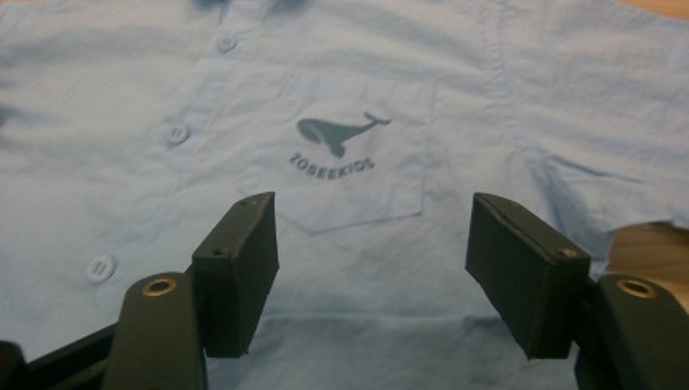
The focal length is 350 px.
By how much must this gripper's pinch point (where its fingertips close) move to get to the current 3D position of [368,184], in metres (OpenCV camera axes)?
(0.002, -0.011, 0.046)

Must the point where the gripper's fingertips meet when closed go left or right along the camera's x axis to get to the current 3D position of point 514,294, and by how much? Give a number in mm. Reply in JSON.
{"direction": "right", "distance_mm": 29}

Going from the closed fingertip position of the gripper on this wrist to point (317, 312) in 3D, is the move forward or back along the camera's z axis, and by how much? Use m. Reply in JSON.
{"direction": "forward", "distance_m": 0.022}

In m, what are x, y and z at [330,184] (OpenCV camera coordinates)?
(-0.006, -0.005, 0.158)

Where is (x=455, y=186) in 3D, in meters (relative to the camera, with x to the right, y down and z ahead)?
(0.048, -0.004, 0.152)

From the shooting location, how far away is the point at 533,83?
0.590 feet

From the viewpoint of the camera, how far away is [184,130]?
0.591 ft

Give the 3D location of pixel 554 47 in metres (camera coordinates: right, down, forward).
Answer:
(0.115, -0.080, 0.191)

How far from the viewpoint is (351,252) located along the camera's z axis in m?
0.144

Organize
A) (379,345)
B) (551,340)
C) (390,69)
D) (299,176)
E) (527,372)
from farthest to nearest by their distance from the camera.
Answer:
(390,69)
(299,176)
(379,345)
(527,372)
(551,340)

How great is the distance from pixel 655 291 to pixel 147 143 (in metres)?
0.199

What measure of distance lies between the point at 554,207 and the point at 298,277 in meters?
0.103

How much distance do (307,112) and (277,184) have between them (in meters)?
0.043

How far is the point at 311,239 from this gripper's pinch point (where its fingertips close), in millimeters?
43

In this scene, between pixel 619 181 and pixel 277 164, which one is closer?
pixel 619 181

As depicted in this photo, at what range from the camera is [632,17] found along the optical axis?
7.74 inches

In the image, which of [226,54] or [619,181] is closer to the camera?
[619,181]

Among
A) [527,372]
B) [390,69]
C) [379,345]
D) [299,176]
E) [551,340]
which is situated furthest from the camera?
[390,69]

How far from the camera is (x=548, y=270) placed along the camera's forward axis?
0.067 meters

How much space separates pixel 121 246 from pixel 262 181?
6.6 cm

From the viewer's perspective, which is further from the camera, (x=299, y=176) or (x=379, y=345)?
(x=299, y=176)

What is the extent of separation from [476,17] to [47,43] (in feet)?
0.955

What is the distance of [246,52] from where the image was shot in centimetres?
20.6

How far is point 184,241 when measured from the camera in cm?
14.9

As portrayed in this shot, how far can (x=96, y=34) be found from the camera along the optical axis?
247 mm

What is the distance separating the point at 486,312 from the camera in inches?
4.92

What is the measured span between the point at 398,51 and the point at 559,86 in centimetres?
8.6
